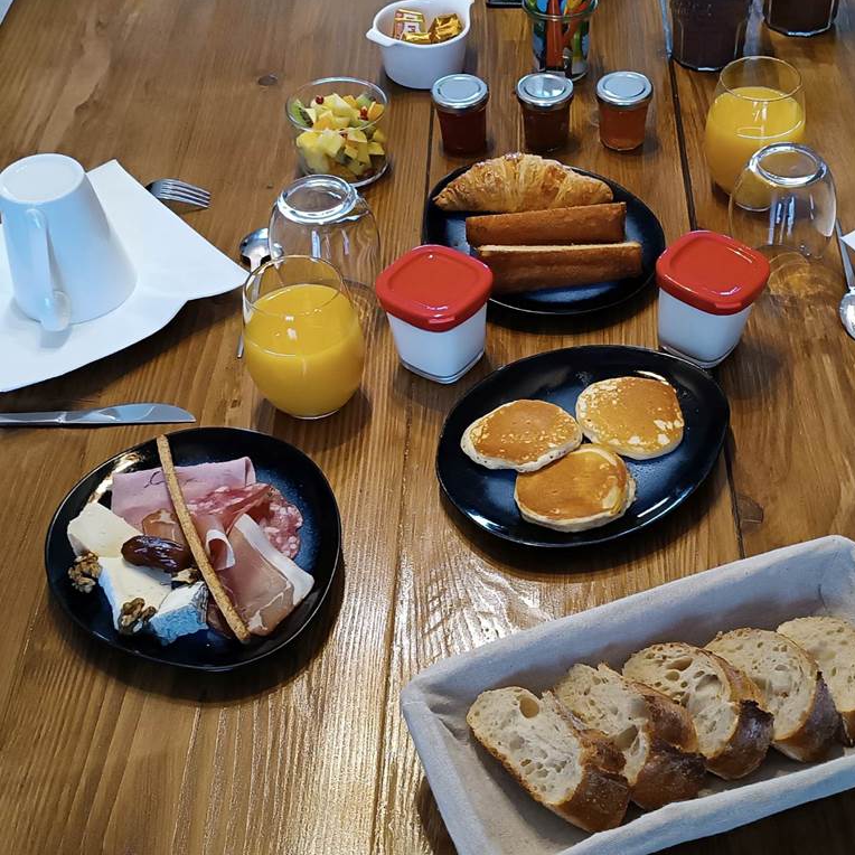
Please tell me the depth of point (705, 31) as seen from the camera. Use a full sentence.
From where the picture was taken, point (705, 31) is about 1.43 m away.
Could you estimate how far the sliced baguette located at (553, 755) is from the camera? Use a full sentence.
The estimated depth of the sliced baguette located at (553, 755) from the camera is 0.91 m.
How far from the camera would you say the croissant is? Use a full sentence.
The estimated depth of the croissant from the camera is 1.27 m.
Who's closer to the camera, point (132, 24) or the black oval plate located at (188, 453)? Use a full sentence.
Comparing how far point (132, 24) and the black oval plate located at (188, 453) are from the camera, the nearer is the black oval plate located at (188, 453).
